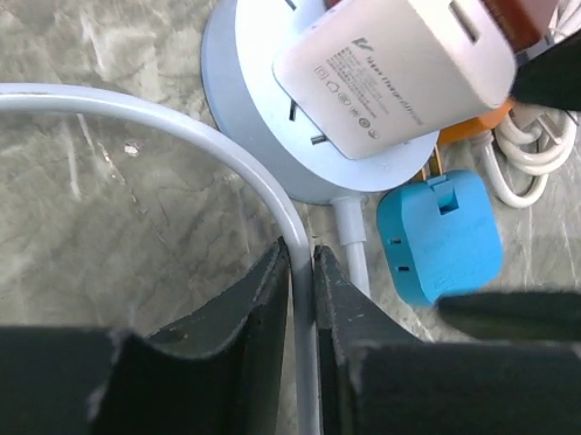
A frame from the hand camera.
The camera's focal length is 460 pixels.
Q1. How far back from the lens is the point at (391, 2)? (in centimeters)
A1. 10.5 centimetres

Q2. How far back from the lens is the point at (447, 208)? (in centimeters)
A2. 21.3 centimetres

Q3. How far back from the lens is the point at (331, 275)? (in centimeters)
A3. 11.4 centimetres

